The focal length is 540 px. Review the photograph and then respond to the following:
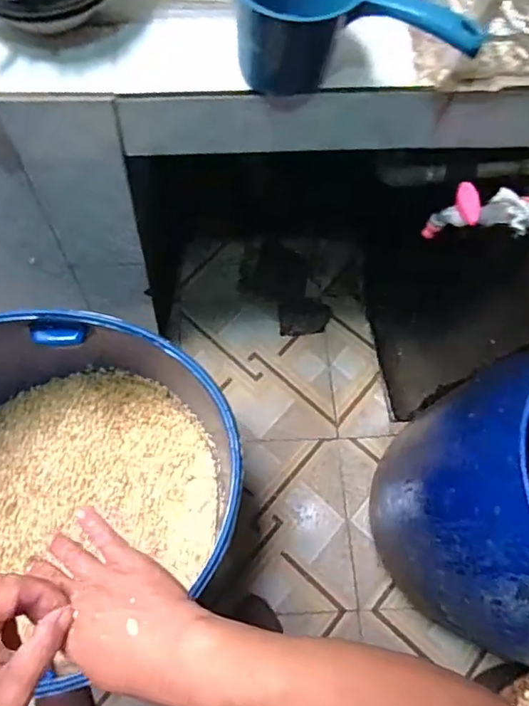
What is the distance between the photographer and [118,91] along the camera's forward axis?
1.985 feet

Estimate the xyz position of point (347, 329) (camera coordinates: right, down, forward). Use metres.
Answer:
(0.226, -0.068, 1.543)

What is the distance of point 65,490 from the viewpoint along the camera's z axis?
1.161 metres

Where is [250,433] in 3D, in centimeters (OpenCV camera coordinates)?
(-4.0, 20.9, 141.9)

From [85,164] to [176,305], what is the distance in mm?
801

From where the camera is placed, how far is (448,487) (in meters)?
0.815

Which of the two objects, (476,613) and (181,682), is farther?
(476,613)

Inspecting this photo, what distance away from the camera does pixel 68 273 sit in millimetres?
989

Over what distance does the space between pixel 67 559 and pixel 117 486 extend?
79.8cm

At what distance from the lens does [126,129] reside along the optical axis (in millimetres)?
647

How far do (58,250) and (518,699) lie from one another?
110.2 centimetres

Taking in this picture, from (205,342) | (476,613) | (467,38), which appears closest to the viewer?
(467,38)

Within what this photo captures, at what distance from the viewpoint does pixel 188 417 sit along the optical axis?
1.201m

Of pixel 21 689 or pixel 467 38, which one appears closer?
pixel 21 689

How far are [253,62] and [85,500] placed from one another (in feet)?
3.072

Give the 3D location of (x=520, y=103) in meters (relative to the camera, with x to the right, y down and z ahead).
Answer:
(0.314, -0.309, 0.698)

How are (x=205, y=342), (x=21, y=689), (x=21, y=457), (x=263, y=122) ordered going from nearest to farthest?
(x=21, y=689) → (x=263, y=122) → (x=21, y=457) → (x=205, y=342)

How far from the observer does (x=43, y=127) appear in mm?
668

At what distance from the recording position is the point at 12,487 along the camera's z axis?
1127mm

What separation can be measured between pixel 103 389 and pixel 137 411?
9.4cm

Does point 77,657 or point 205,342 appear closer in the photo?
point 77,657

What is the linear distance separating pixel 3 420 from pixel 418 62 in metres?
1.029

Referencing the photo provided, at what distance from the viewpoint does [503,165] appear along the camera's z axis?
81.4 centimetres
